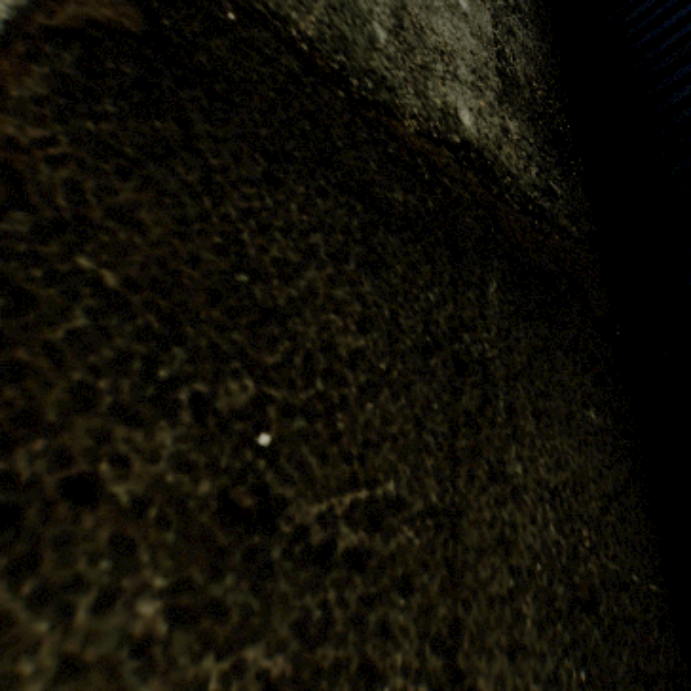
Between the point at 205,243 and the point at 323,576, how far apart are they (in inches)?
49.1

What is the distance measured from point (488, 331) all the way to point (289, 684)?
6.55 ft

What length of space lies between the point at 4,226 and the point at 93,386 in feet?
1.76

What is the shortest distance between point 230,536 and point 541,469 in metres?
1.81

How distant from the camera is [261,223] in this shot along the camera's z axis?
256 centimetres

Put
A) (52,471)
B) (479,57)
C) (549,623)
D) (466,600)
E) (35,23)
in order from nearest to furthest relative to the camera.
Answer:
1. (52,471)
2. (35,23)
3. (466,600)
4. (549,623)
5. (479,57)

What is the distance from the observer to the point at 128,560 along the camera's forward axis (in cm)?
181

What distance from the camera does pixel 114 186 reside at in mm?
2193

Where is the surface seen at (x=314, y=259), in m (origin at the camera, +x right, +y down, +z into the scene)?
(-0.12, -0.39, 2.68)

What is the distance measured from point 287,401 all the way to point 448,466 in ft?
2.80

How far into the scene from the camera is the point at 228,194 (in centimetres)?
250

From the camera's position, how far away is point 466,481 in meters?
2.76

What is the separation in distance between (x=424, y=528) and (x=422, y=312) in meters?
1.04

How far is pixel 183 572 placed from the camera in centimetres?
189

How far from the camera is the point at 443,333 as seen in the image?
3063mm

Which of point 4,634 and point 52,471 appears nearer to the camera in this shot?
point 4,634

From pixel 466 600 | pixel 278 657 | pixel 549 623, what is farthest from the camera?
pixel 549 623

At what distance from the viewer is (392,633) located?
88.1 inches

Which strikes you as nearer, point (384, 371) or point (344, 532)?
point (344, 532)

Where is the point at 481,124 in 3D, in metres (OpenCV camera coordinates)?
(1.04, -1.67, 4.33)

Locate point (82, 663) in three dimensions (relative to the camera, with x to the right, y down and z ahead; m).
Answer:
(-0.61, 0.75, 1.67)

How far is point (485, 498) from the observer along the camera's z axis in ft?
9.19

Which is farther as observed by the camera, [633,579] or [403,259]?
[633,579]
